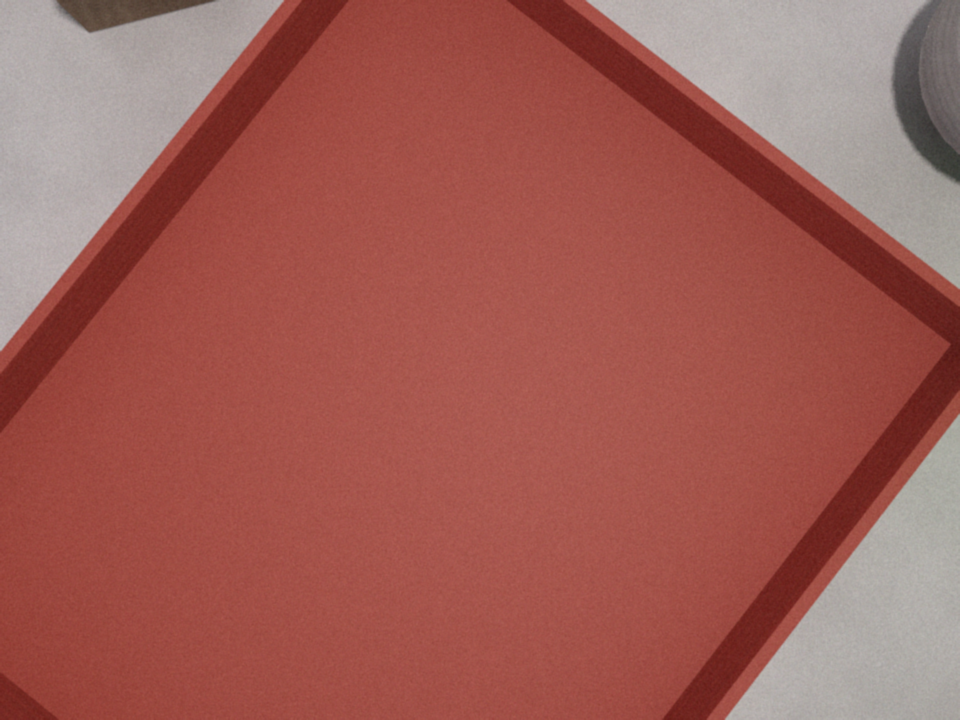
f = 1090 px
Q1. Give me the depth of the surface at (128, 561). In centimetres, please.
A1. 27.9 cm

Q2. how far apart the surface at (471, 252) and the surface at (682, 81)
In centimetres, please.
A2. 6.8 cm

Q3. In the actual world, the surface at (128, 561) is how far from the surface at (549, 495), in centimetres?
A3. 10.9 cm

